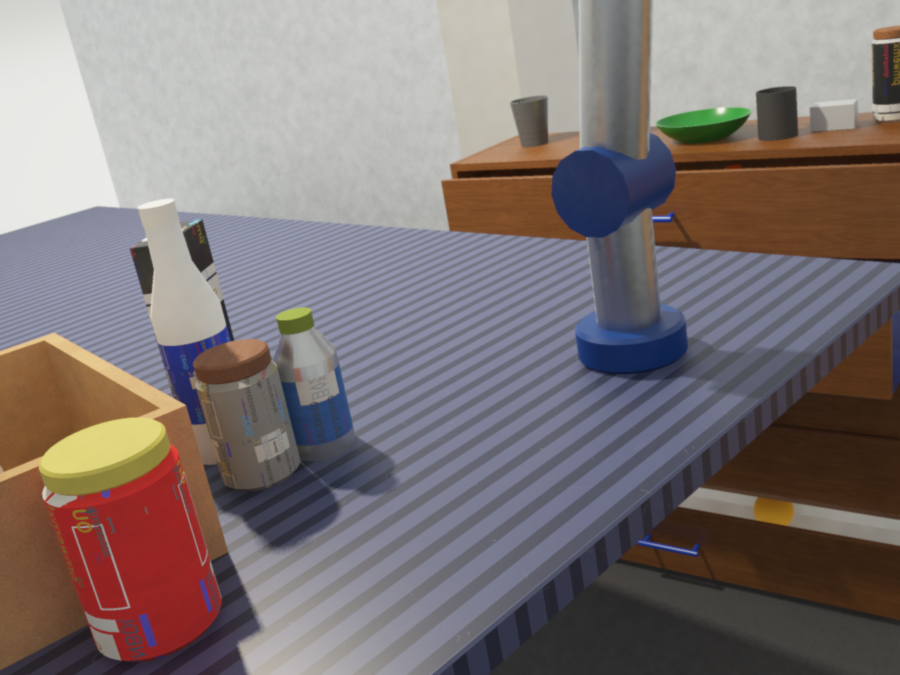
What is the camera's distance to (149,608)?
0.578m

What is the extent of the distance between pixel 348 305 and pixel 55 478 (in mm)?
690

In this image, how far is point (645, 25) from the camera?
78.6 cm

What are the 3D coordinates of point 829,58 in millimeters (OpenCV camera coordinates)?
(1336, -985, 3361)

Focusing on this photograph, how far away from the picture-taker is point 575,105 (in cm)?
377.6

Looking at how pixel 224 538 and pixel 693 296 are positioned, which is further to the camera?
pixel 693 296

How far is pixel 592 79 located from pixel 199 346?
1.323ft

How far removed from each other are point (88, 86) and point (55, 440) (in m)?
5.392

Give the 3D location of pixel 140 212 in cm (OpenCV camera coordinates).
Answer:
(-25.6, -10.3, 78.8)

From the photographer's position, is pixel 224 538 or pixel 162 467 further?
pixel 224 538

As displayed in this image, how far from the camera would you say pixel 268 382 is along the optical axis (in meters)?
0.764

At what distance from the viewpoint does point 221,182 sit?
5382mm

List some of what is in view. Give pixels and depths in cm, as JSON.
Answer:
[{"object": "jar", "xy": [246, 415], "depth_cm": 75.7}]

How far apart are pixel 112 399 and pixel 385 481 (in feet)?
0.740

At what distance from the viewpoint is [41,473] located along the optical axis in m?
0.563

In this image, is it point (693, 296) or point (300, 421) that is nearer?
point (300, 421)

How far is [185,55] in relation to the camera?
515.8cm

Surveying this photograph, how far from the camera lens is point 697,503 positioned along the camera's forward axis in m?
2.143
